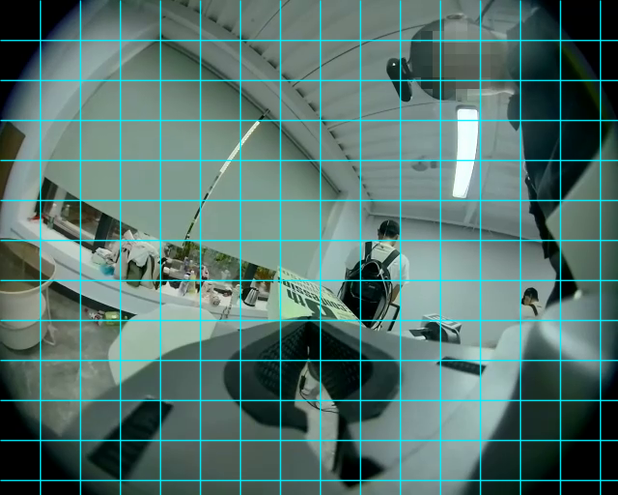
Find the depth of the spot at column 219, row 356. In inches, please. 2
